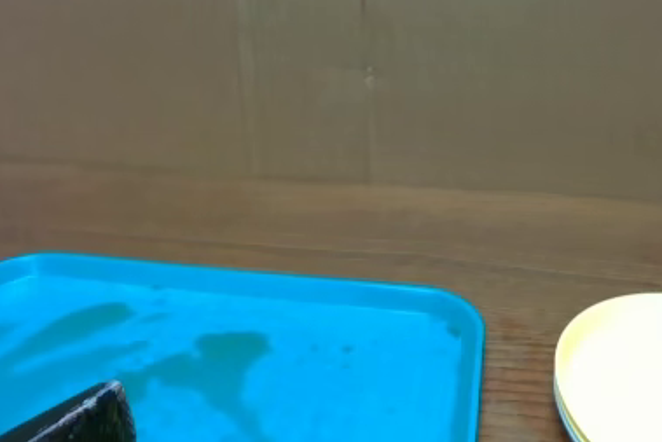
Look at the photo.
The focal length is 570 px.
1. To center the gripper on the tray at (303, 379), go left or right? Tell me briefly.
Left, as far as I can tell.
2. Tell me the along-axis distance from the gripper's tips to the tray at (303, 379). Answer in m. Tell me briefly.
0.209 m or so.
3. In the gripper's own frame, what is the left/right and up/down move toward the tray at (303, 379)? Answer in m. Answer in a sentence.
Move the gripper 0.063 m to the left and 0.179 m down.
